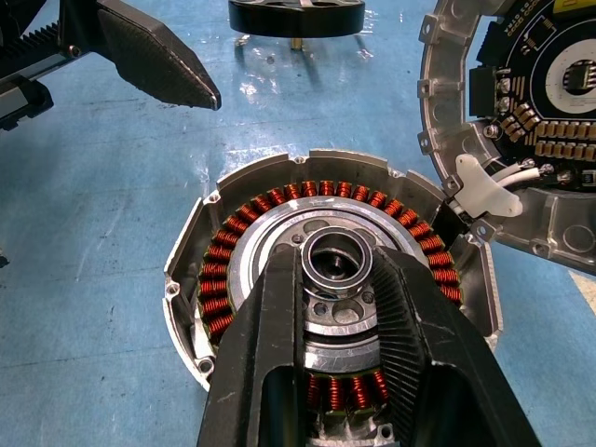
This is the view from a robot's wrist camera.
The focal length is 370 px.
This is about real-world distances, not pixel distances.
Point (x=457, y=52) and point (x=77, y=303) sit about 15.6 cm from each other.
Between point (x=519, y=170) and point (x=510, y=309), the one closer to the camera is point (x=519, y=170).
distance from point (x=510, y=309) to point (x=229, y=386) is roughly 11.9 cm
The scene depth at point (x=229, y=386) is 5.8 cm.
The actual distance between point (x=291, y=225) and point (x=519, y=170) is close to 6.7 cm.
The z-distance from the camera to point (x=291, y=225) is 11.9 cm.
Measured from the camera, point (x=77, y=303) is 13.8 cm away.
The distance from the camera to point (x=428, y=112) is 12.2 cm.
